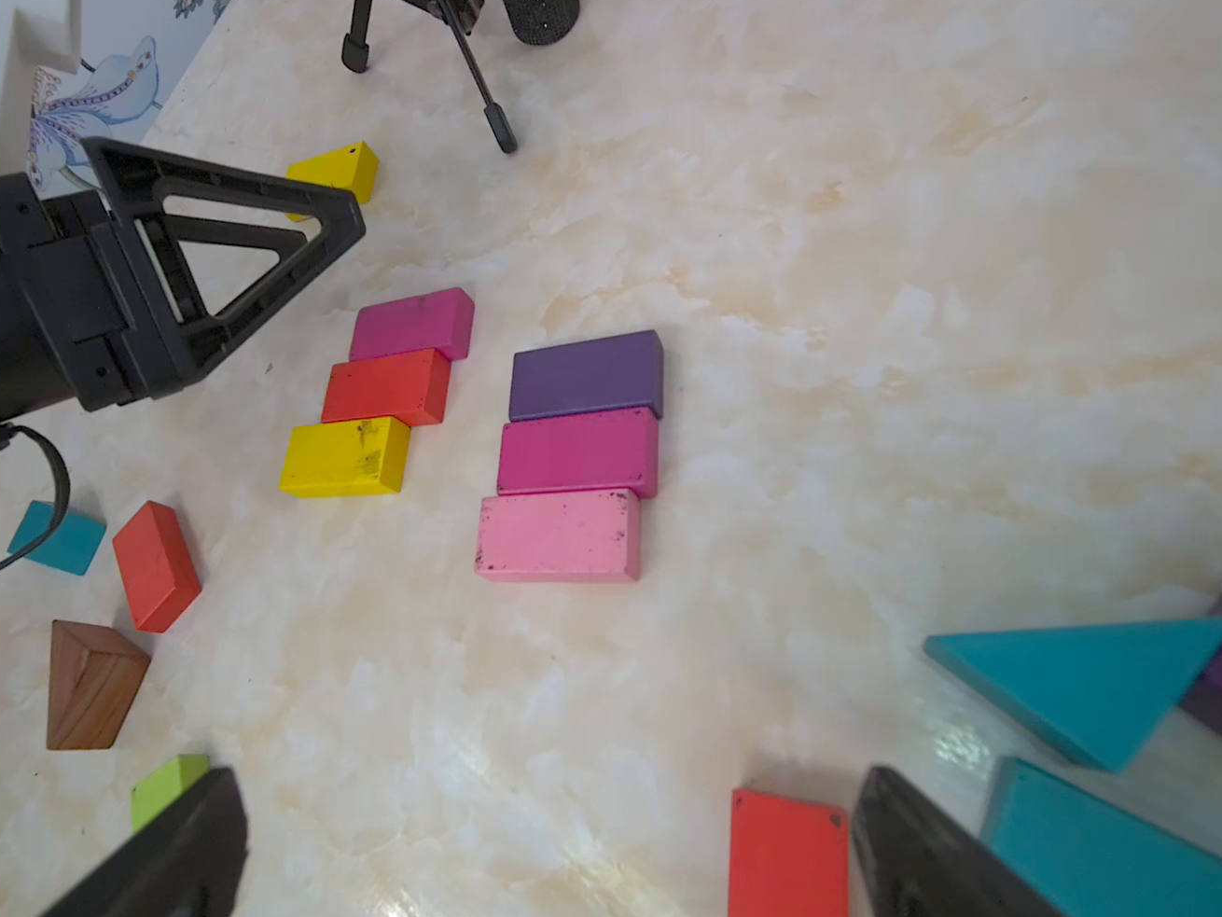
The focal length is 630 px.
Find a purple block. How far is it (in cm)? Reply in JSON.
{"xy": [596, 375], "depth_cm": 24.3}
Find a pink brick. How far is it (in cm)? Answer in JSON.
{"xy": [552, 538], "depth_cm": 22.6}
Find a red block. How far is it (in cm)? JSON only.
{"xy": [788, 838], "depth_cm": 16.7}
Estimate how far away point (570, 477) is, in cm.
23.2
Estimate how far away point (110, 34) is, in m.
0.56
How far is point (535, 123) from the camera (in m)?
0.33
